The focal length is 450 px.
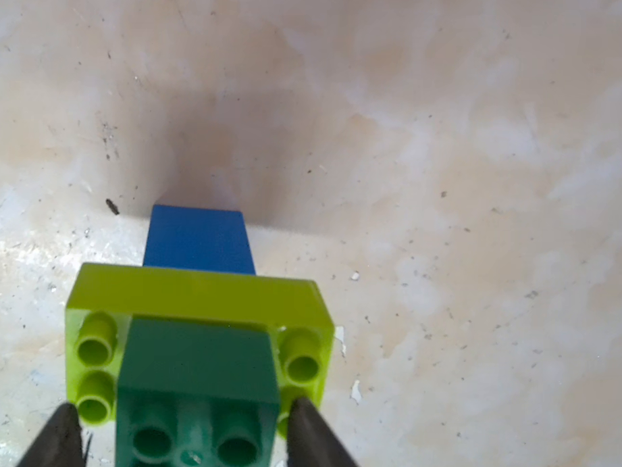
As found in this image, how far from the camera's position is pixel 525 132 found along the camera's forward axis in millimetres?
173

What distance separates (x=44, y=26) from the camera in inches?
4.69

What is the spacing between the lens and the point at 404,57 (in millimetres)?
153

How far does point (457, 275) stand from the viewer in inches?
7.57

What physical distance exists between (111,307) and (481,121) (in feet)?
0.429

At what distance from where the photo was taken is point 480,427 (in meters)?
0.227

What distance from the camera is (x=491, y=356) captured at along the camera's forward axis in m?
0.212

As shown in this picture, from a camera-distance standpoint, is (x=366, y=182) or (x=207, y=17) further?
(x=366, y=182)

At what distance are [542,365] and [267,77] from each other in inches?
6.10

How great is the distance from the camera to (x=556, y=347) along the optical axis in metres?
0.216

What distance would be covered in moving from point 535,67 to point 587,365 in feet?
0.385

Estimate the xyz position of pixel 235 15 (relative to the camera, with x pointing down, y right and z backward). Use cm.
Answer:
(-6.3, -2.3, -13.3)

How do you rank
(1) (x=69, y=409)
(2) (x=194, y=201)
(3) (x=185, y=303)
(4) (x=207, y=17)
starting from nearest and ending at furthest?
(1) (x=69, y=409), (3) (x=185, y=303), (4) (x=207, y=17), (2) (x=194, y=201)

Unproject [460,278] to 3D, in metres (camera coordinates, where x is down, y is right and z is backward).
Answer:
(0.013, 0.051, -0.193)

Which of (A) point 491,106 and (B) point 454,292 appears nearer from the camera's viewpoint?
(A) point 491,106

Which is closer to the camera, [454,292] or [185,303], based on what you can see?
[185,303]

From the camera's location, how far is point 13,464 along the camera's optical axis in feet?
0.613

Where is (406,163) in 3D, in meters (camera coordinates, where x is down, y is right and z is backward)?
(-0.023, 0.030, -0.168)

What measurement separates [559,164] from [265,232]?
0.331 feet

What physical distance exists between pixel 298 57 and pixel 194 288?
0.077 m

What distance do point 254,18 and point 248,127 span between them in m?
0.032

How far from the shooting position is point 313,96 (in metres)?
0.150

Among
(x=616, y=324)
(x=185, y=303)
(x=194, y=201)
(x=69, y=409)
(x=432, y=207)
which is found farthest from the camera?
(x=616, y=324)
